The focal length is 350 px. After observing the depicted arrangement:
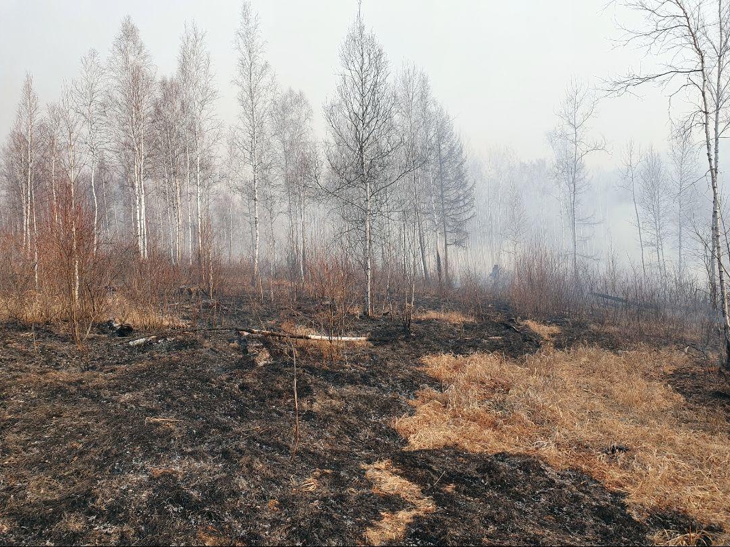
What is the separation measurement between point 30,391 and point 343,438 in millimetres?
3513

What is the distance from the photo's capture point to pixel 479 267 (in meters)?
40.9

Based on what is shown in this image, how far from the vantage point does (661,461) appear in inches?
127

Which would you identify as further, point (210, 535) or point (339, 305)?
point (339, 305)

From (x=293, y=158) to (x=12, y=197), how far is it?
64.5ft

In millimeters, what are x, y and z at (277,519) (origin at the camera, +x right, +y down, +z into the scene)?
(-597, 1679, 2384)

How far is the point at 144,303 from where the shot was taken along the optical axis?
7006 millimetres

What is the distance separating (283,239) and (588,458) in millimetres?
52378

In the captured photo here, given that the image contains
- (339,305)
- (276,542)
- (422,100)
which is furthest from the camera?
(422,100)

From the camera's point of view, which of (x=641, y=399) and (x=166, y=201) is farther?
(x=166, y=201)

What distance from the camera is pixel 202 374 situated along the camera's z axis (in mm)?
4796

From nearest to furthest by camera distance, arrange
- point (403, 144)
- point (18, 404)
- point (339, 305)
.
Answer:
point (18, 404)
point (339, 305)
point (403, 144)

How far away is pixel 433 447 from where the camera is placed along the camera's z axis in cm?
371

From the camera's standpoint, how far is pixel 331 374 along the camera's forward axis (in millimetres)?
5524

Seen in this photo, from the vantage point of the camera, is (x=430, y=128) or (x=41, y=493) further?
(x=430, y=128)

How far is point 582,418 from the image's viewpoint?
171 inches

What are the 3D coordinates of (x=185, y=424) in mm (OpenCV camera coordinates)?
(-1822, 1530, 3540)

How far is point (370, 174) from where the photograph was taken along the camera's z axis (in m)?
10.1

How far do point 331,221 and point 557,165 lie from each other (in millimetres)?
17397

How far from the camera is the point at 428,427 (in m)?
4.16

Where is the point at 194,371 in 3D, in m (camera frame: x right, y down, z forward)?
(-2.38, 1.37, 4.89)

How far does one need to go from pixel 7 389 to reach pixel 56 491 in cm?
228

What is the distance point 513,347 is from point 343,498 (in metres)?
5.96
